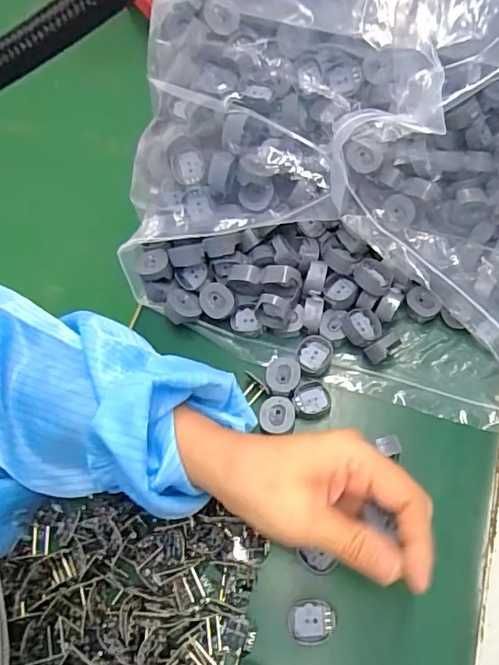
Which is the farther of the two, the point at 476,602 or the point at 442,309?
the point at 442,309

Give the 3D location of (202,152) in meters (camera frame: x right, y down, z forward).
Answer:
(-0.032, -0.136, 0.418)

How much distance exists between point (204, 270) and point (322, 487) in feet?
0.69

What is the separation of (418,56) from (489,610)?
1.230 ft

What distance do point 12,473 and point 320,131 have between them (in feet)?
1.02

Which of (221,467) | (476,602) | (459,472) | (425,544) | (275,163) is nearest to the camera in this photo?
(425,544)

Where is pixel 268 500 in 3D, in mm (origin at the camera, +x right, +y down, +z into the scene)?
(12, 87, 265)

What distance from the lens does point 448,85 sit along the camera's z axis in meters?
0.33

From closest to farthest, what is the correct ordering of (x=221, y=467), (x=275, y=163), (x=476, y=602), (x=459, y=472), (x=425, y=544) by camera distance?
(x=425, y=544) → (x=221, y=467) → (x=476, y=602) → (x=459, y=472) → (x=275, y=163)

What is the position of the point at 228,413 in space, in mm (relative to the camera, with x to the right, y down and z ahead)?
(-11, 56, 358)

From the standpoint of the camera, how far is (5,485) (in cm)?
34.3

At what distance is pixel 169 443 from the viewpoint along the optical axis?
0.30m

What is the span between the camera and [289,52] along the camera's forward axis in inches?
15.44

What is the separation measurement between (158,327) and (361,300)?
162 millimetres

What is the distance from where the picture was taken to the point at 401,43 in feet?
1.20

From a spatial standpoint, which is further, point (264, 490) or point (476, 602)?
point (476, 602)

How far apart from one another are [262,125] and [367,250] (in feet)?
0.39

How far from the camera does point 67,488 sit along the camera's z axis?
360 mm

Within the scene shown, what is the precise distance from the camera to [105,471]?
12.88 inches

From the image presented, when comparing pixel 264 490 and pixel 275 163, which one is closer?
pixel 264 490

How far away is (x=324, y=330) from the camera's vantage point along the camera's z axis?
39.8 cm

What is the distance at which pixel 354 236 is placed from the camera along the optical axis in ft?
1.24

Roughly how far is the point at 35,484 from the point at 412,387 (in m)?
0.27
